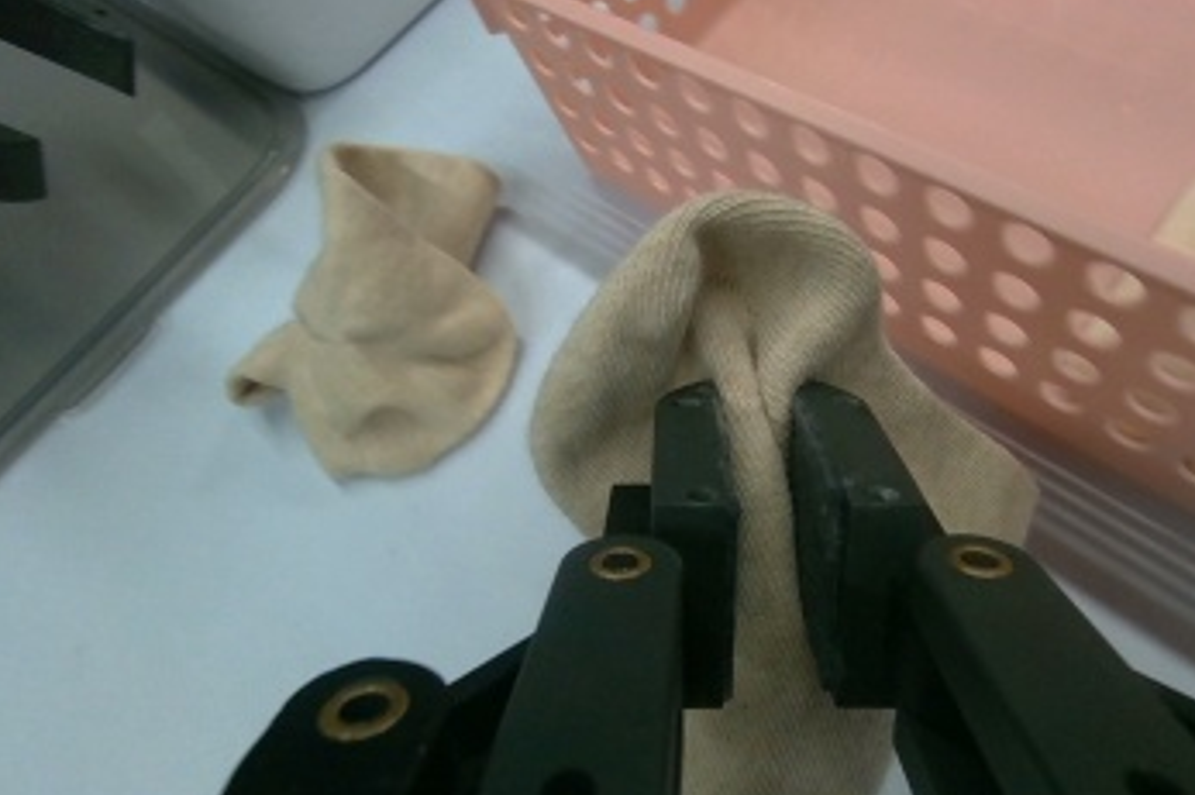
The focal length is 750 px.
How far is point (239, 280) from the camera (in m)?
0.268
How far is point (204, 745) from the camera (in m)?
0.198
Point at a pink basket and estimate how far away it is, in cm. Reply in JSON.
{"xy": [996, 125], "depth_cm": 21.9}
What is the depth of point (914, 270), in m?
0.158
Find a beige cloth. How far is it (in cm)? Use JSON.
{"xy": [387, 359], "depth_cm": 20.7}
